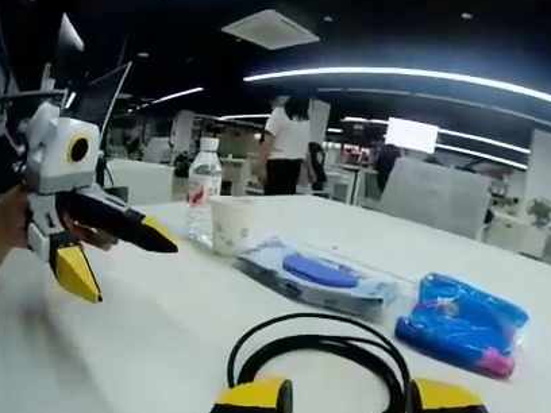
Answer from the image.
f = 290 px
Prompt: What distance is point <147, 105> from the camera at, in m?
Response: 5.20 meters

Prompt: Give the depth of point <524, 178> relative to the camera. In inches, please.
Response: 149 inches

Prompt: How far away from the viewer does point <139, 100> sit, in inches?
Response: 203 inches

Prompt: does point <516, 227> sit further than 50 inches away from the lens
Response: yes

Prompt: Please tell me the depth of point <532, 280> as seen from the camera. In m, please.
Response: 0.45 meters

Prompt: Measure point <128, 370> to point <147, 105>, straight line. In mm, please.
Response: 6046 millimeters

